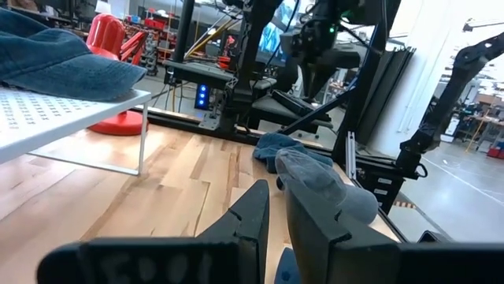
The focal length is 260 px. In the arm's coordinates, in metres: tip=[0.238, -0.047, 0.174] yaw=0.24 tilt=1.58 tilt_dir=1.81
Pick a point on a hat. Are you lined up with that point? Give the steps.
Hat: pixel (303, 173)
Spot straight below the gripper: below the picture
Gap right in the picture ≈ 0.105 m
Gap up in the picture ≈ 0.309 m
Picture right, in the arm's axes = (cos(yaw), sin(yaw)) = (cos(0.24), sin(0.24)) = (0.971, 0.238)
Picture up, in the arm's axes = (-sin(yaw), cos(yaw)) = (-0.238, 0.971)
Move = gap right * picture right + gap up * picture up = 0.105 * (0.971, 0.238) + 0.309 * (-0.238, 0.971) = (0.028, 0.325) m
Target = tip + move = (0.238, -0.047) + (0.028, 0.325) = (0.266, 0.278) m
Length of the move = sqrt(0.028^2 + 0.325^2) = 0.326 m
Lined up (within 0.02 m)? 0.326 >= 0.02, so no
